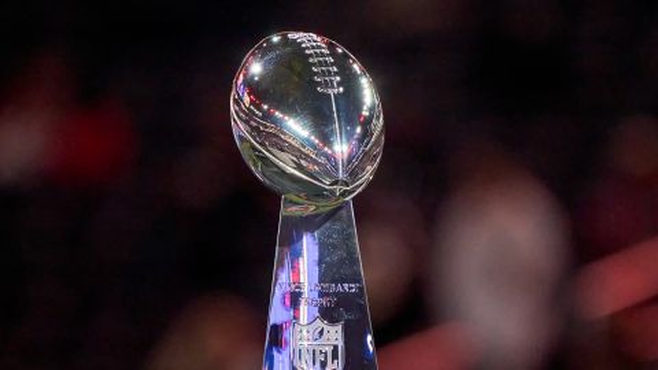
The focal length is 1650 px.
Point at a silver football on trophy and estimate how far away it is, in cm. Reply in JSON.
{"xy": [307, 118], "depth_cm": 182.2}
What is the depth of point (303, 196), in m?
1.863
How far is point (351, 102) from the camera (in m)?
1.844
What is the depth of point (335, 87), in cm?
184.3
